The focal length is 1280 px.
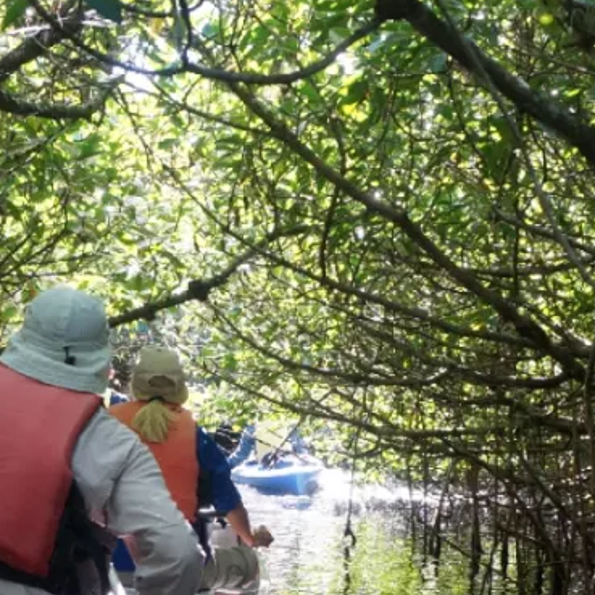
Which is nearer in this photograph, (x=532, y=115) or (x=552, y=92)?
(x=532, y=115)

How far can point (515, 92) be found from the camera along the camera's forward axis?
3120 millimetres

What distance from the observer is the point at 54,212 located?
7.82 meters

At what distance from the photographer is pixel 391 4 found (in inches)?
114

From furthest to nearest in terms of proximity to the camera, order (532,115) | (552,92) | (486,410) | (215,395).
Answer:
(215,395) > (486,410) > (552,92) > (532,115)

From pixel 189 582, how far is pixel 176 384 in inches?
96.3

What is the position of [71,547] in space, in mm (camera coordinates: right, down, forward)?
(-722, 798, 4019)

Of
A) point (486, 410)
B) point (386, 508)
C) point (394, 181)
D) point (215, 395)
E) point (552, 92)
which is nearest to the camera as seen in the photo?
point (552, 92)

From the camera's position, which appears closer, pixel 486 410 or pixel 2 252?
pixel 2 252

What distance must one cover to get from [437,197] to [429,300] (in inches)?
65.7

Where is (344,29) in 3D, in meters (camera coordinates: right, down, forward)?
(0.17, -0.96, 4.67)

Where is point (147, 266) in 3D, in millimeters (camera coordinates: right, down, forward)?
(-972, -196, 8285)

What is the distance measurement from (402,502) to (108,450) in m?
21.1

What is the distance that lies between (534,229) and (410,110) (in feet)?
8.16

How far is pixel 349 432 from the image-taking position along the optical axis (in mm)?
12379

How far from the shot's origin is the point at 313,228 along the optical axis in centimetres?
640

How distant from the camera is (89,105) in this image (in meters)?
6.60

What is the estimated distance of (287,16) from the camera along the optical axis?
6.14 metres

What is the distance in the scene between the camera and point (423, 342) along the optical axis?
766cm

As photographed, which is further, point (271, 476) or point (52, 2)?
point (271, 476)

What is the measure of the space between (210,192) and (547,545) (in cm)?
413

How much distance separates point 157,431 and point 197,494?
0.45 meters

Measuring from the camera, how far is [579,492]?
25.8 ft
